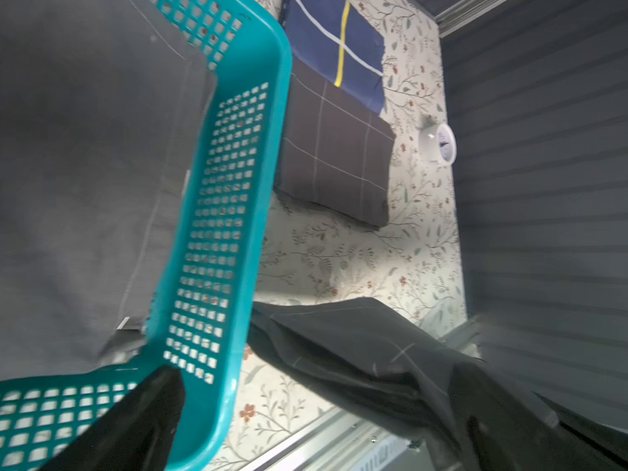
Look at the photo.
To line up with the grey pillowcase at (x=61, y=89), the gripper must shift left.
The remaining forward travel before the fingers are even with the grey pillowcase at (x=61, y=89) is 4.9 in.
